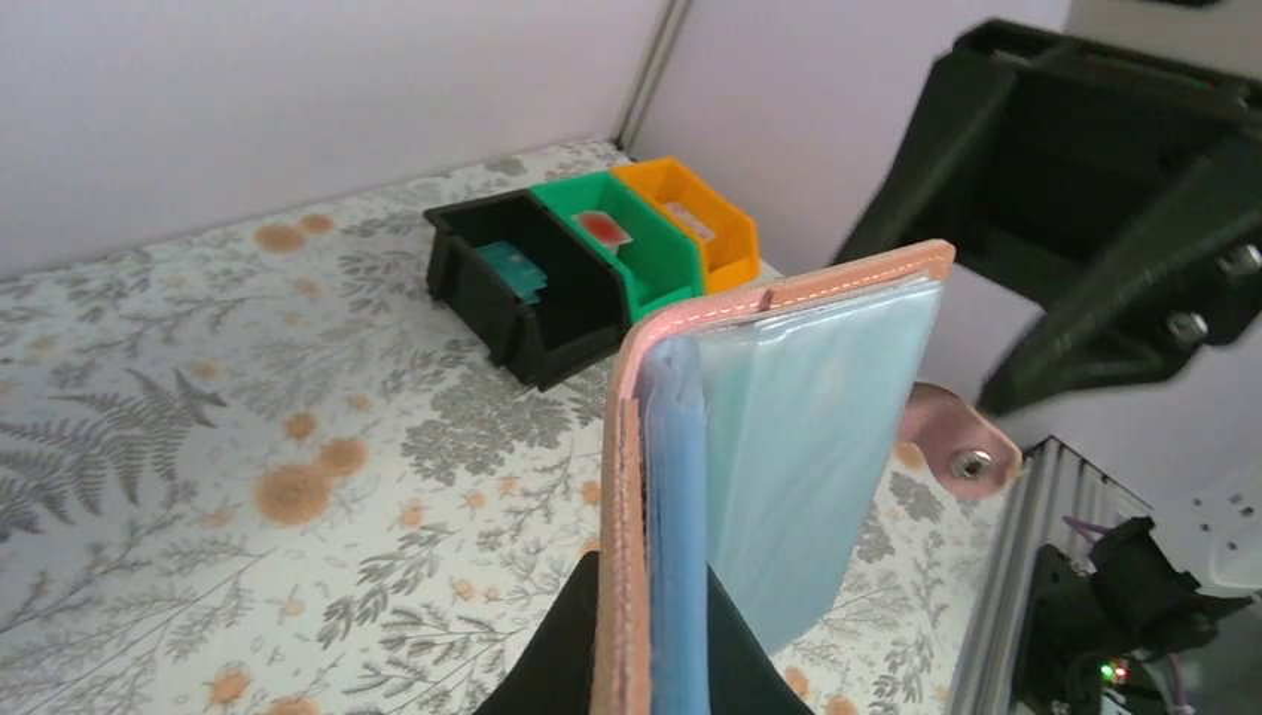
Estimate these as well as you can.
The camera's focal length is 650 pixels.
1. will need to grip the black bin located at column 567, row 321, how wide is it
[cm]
Approximately 12.9 cm.
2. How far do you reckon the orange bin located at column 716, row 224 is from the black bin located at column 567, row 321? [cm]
Roughly 25.4 cm.
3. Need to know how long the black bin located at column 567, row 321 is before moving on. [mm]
Best guess, 190 mm.
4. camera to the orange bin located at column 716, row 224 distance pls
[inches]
The depth is 30.6 in.
